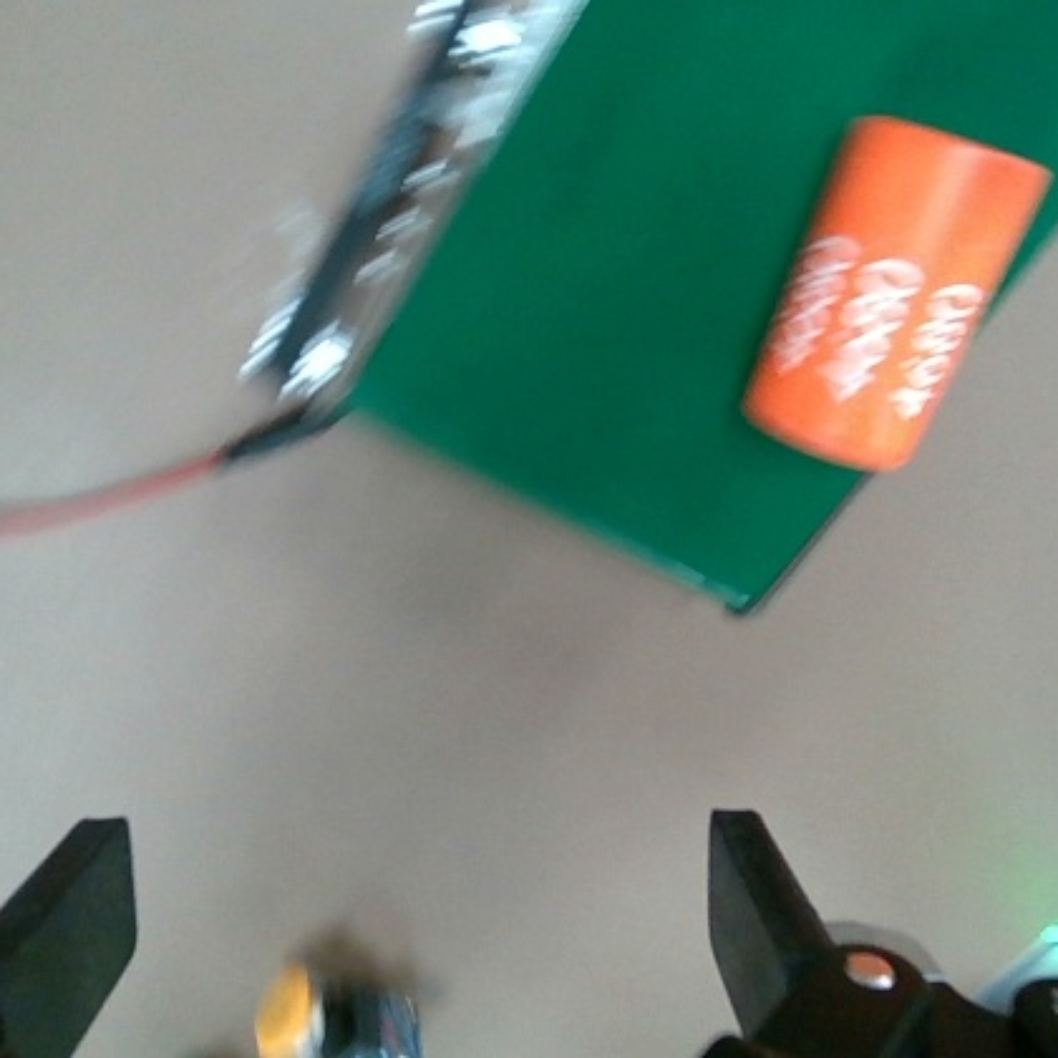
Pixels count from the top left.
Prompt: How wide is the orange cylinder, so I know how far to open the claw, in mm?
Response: 48

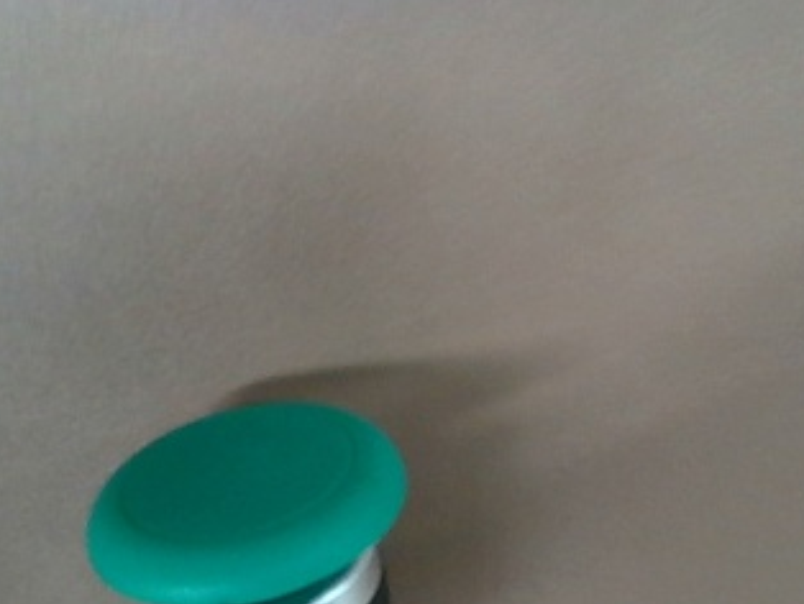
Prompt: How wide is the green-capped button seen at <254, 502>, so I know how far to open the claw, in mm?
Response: 37

